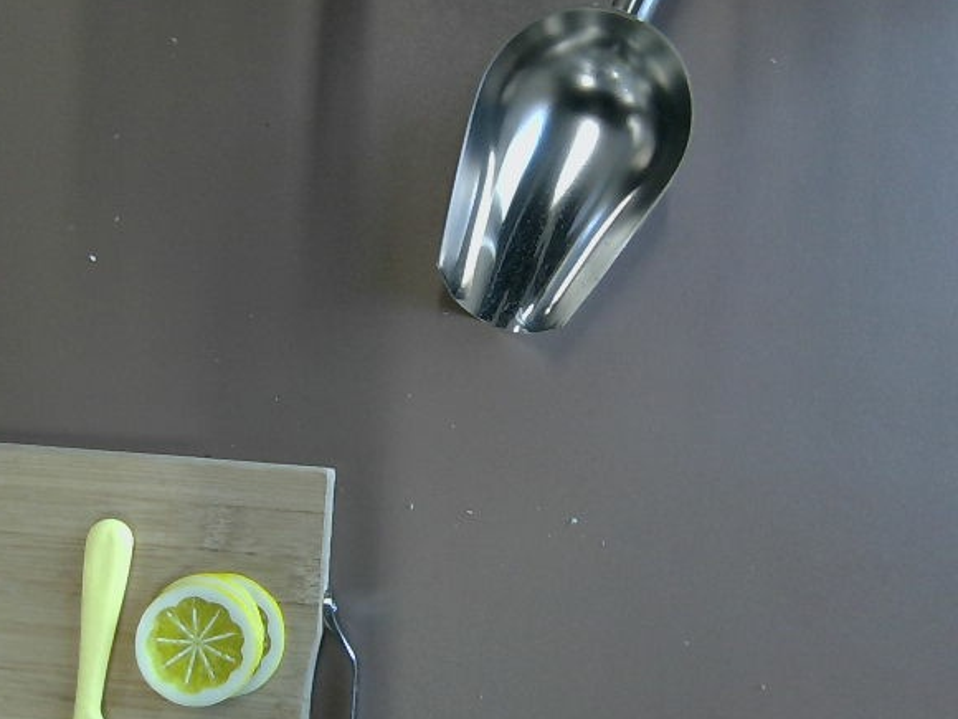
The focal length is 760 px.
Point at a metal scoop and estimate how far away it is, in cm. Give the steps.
Pixel: (578, 131)
Opposite edges: (469, 119), (668, 181)
Apparent size = √((668 − 469)² + (181 − 119)²) = 208 px
Actual size ≈ 9.4 cm
Distance = focal length × actual size ÷ apparent size = 760 × 9.4 ÷ 208 = 34.3 cm
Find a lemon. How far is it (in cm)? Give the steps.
Pixel: (200, 633)
Opposite edges: (136, 642), (263, 642)
Apparent size = 263 − 136 = 127 px
Actual size ≈ 6.0 cm
Distance = focal length × actual size ÷ apparent size = 760 × 6.0 ÷ 127 = 35.9 cm
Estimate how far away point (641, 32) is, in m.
0.333
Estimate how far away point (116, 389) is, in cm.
38.9
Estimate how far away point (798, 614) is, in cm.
37.2
